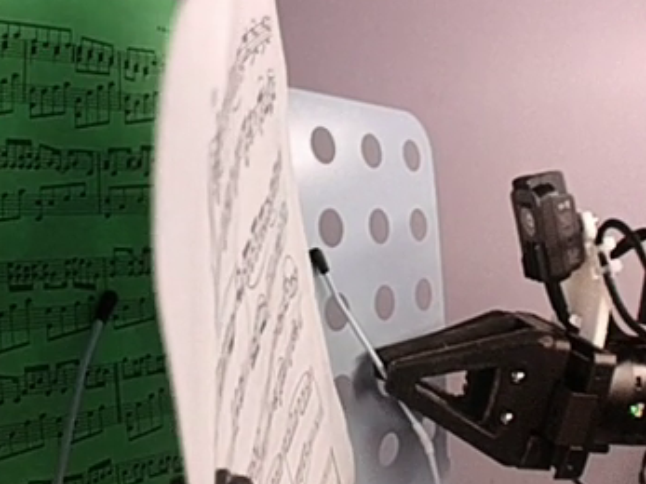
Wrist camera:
[request] Estimate how far from the lens pixel x=559, y=53 is.
[reply] It's about 709 mm away.
[request] State how much farther from the camera pixel x=477, y=28 is than pixel x=332, y=105.
[reply] Around 397 mm, I think.
[request] What depth would a depth sensor at the camera report for pixel x=611, y=406?
[reply] 303 mm.
[request] Camera-to-pixel x=21, y=211 range?
[reply] Around 200 mm.
[request] i need the depth for pixel x=395, y=131
[reply] Approximately 383 mm.
[request] Checking: how far is pixel x=583, y=300 from my camera right now?
[reply] Close to 307 mm.
[request] Report the point-to-point distance between pixel x=583, y=300 and pixel x=477, y=28.
[reply] Approximately 519 mm.
